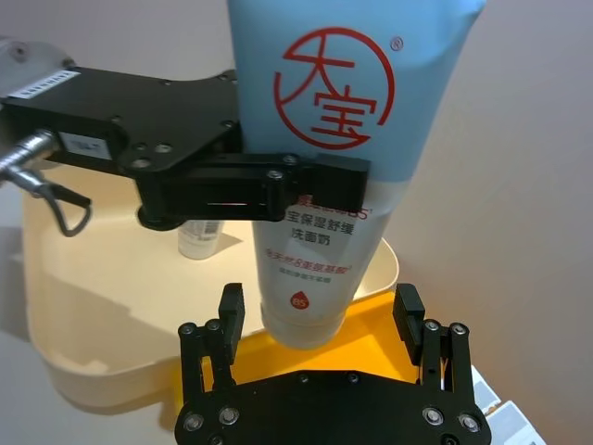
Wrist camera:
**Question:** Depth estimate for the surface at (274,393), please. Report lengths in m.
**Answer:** 0.11 m

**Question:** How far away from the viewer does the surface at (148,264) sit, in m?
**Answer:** 0.41 m

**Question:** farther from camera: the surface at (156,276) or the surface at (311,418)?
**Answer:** the surface at (156,276)

